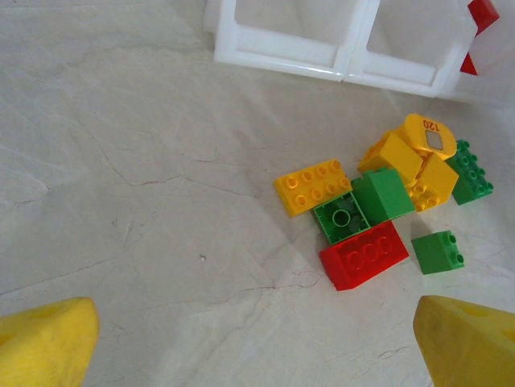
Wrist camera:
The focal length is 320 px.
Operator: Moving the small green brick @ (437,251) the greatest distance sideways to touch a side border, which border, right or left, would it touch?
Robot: left
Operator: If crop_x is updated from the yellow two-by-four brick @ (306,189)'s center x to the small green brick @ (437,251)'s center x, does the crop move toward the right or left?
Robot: right
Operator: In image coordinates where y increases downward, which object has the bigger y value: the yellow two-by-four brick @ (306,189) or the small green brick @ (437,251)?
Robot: the small green brick
